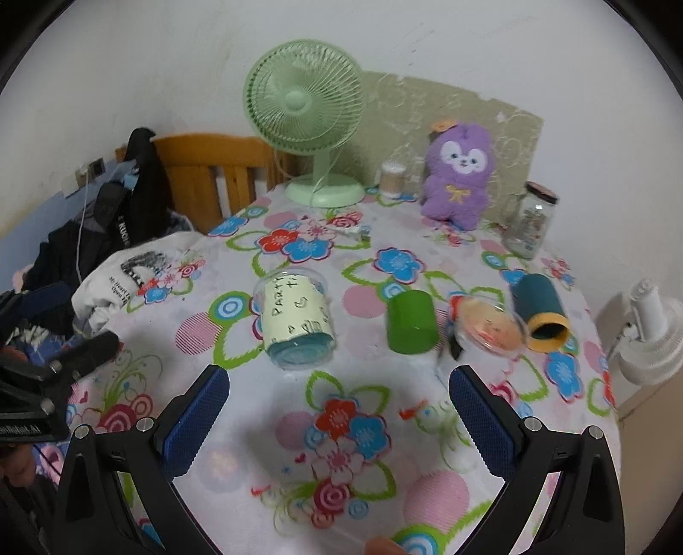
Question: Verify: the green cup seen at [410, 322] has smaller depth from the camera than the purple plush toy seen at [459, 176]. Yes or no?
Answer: yes

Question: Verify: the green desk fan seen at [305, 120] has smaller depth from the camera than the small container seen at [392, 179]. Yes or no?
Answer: yes

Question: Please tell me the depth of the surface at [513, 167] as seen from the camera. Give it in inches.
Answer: 17.1 inches

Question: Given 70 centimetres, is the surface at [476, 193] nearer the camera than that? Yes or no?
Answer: yes

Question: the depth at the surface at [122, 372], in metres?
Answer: 0.208 metres

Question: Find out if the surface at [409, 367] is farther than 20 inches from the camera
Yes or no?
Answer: no

